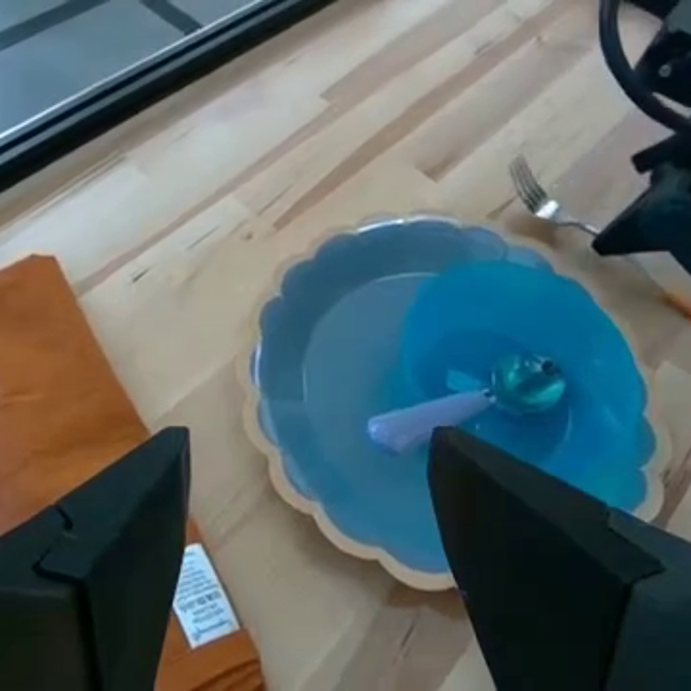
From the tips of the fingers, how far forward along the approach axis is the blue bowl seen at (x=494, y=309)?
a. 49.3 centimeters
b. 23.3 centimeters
b
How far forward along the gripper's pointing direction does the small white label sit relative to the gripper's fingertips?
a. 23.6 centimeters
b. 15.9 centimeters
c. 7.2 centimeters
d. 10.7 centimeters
d
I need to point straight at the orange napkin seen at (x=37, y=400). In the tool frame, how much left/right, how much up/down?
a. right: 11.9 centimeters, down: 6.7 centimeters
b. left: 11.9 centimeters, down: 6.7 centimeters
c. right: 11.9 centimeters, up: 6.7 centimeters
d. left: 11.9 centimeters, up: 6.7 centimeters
b
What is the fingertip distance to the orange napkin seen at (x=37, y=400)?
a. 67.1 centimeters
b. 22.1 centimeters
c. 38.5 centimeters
b
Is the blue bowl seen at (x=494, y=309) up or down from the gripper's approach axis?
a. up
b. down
b
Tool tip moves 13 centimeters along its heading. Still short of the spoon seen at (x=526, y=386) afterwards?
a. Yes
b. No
a
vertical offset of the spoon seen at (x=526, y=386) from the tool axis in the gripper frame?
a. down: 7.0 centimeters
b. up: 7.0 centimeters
a
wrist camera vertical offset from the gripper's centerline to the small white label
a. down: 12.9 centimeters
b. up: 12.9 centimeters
a
